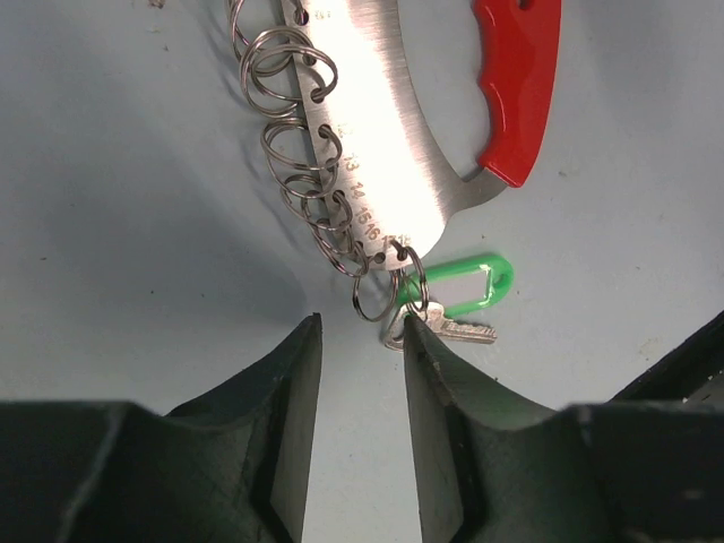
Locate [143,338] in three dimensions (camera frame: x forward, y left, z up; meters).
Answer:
(0.137, 0.070, -0.020)

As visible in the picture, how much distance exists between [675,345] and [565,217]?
12.3cm

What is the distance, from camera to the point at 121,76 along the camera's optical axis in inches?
4.40

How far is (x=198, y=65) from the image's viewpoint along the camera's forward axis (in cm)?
11.7

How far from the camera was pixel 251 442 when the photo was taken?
0.060 m

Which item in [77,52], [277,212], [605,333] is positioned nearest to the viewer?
[77,52]

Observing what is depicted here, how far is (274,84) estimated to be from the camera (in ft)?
0.411

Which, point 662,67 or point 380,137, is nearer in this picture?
point 380,137

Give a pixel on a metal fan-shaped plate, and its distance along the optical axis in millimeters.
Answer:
[373, 136], 139 millimeters

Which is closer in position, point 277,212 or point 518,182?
point 277,212

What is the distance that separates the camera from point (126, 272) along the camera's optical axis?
12.9 cm

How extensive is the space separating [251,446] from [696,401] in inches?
11.81

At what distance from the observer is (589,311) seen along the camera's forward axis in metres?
0.203

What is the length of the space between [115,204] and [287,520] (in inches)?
3.68

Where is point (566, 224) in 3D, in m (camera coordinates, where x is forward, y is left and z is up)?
(0.180, -0.082, 0.021)

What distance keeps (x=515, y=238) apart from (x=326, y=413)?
0.331 feet

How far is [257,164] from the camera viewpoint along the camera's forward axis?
0.131 metres

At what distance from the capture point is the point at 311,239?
0.145 m

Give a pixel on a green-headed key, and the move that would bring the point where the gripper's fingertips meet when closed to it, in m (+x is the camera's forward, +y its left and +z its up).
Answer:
(458,289), offset (0.023, -0.038, 0.012)
